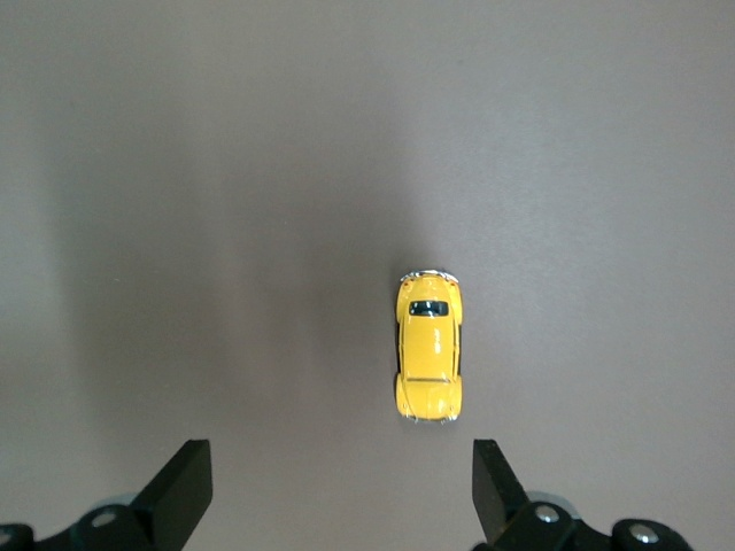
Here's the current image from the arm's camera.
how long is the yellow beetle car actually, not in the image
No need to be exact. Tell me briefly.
around 11 cm
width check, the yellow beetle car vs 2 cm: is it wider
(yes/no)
yes
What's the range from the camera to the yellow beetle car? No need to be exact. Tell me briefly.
Estimated at 31 cm.
